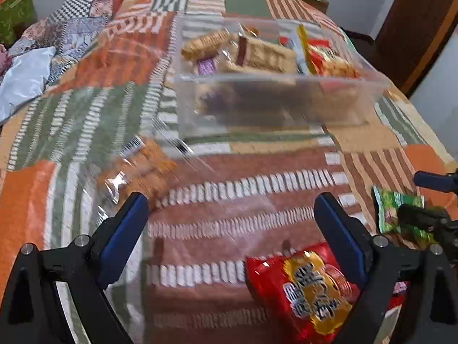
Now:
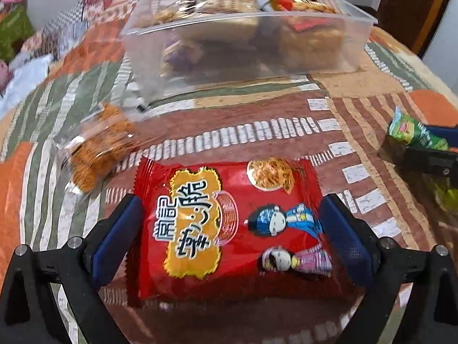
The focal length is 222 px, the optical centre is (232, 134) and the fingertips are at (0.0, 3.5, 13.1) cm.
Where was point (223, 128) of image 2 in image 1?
[258, 176]
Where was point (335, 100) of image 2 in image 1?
[345, 155]
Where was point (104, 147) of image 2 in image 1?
[149, 185]
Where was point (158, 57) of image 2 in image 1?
[196, 95]
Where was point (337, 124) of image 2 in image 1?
[345, 178]
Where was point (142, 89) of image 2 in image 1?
[178, 124]
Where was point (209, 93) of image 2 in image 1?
[242, 138]
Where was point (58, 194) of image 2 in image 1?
[94, 224]
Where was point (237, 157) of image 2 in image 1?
[271, 204]
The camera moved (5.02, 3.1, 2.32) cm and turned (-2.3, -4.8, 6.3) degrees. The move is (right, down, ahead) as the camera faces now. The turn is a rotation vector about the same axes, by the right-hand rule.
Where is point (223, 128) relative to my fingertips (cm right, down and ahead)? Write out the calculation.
In image 1: (258, 176)
Lens distortion: small
Corrected for the turn = (258, 176) rotated by (2.3, 4.8, -6.3) degrees = (281, 163)
Parallax in x = 281 - 223 = 58 px
Pixels from centre = 281 - 232 = 49 px
Depth = (focal length * move right - pixels from centre * move ahead) / parallax = (222 * 5.02 - 49 * 2.32) / 58 = (1114.44 - 113.68) / 58 = 1000.76 / 58 = 17.3 cm
Right of the camera = (x - centre x) * depth / focal length = (223 - 232) * 17.3 / 222 = -0.7 cm
Down from the camera = (y - centre y) * depth / focal length = (128 - 134) * 17.3 / 222 = -0.5 cm
Offset = (right, down, depth) - fingertips = (-0.7, -0.5, 17.3) - (0.0, 3.5, 13.1) = (-0.7, -4.0, 4.2) cm
Between the fingers? no
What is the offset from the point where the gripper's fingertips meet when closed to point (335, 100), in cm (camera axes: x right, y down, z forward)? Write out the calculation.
In image 1: (345, 155)
Lens distortion: too large to triangulate
Depth: about 19.2 cm
Right of the camera: about 9.7 cm
Down from the camera: about -3.2 cm
Offset = (right, down, depth) - fingertips = (9.7, -3.2, 19.2) - (0.0, 3.5, 13.1) = (9.7, -6.7, 6.1) cm
Between the fingers? no
